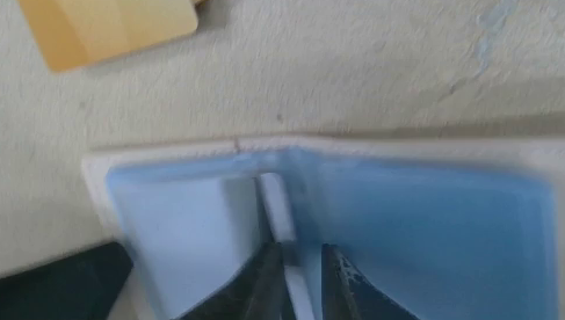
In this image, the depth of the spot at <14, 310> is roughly 0.148 metres.
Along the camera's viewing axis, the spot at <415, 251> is 0.142 metres out.
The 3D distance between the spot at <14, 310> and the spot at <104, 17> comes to 0.088 metres.
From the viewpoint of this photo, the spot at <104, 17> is 0.142 metres away.
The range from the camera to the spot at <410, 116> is 0.135 metres.
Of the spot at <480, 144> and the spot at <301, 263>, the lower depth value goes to the spot at <480, 144>.
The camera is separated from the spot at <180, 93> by 0.155 metres.
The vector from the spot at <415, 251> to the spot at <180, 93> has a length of 0.084 metres.
